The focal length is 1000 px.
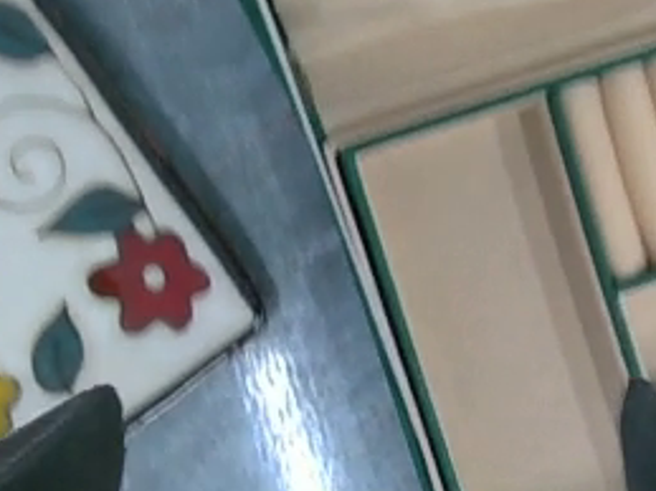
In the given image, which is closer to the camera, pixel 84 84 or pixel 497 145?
pixel 497 145

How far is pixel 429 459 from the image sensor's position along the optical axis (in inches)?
12.00

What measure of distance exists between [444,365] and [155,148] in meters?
0.125

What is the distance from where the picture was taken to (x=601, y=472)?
0.336 m

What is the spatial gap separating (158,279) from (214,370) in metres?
0.041

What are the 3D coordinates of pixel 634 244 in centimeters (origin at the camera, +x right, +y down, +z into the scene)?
(9.5, 0.0, 30.4)

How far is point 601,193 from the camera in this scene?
305mm

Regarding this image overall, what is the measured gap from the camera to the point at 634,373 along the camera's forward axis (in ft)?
1.030

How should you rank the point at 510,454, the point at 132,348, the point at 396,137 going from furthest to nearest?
the point at 132,348, the point at 510,454, the point at 396,137

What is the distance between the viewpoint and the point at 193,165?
36.9cm

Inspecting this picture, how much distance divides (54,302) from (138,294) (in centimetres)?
3.1

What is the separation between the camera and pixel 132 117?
1.161ft

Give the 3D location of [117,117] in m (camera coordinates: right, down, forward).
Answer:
(-0.072, -0.044, 0.350)

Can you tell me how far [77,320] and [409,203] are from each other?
0.129m

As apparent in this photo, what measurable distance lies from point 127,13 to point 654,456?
0.290 metres

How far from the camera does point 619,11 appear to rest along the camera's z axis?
0.299 metres

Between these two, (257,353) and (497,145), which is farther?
(257,353)

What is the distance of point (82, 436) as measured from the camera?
0.128m

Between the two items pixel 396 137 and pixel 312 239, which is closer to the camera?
pixel 396 137

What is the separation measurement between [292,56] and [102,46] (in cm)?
10.2

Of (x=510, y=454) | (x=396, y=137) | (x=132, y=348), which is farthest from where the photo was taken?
(x=132, y=348)

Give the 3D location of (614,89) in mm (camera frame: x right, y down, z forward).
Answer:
(88, -48, 304)

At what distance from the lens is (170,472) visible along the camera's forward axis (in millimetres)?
374
